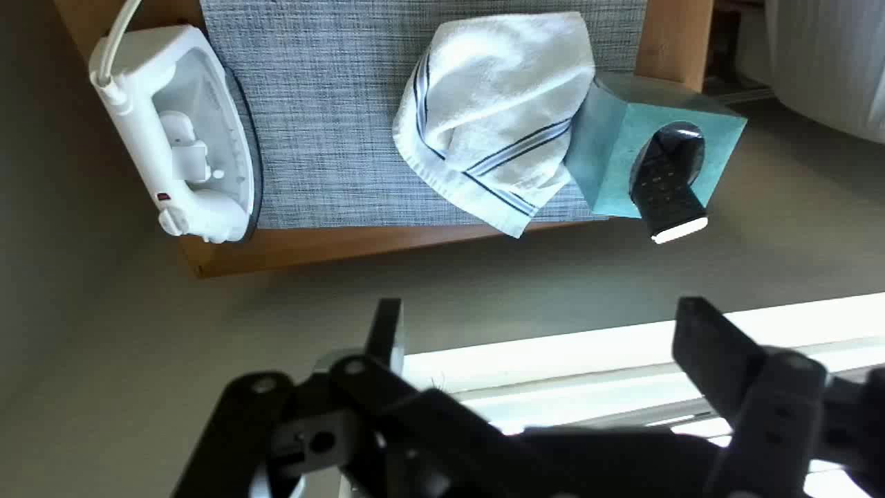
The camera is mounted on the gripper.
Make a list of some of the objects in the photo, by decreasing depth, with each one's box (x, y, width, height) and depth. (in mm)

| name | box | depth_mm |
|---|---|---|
| white striped towel | [393, 12, 202, 225] | 541 |
| white clothes iron | [89, 18, 174, 225] | 503 |
| teal tissue box | [564, 73, 182, 145] | 465 |

